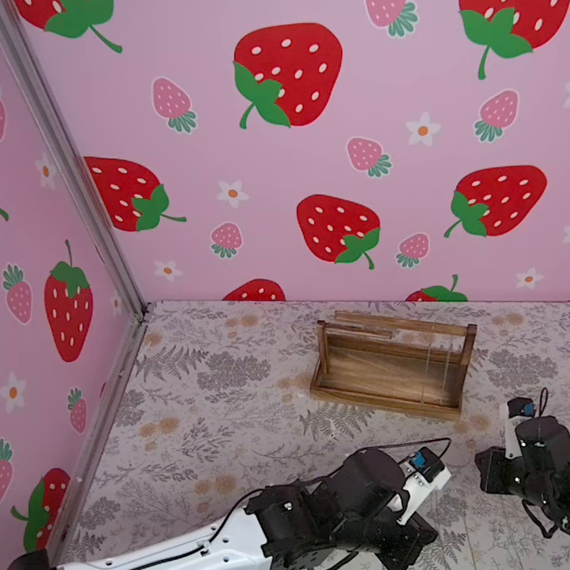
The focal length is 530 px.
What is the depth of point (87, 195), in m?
1.009
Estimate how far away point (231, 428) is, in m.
1.030
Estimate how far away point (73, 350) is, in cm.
101.6
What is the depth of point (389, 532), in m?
0.632
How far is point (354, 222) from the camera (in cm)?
111.0
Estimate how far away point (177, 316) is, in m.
1.225
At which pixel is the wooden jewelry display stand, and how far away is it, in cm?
(365, 358), 113.4 cm
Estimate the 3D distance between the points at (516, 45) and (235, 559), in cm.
85.8
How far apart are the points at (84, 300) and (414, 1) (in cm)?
81.4
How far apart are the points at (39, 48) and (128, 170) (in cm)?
23.4
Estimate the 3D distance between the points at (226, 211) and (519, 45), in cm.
61.3
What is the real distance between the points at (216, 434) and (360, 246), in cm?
49.8
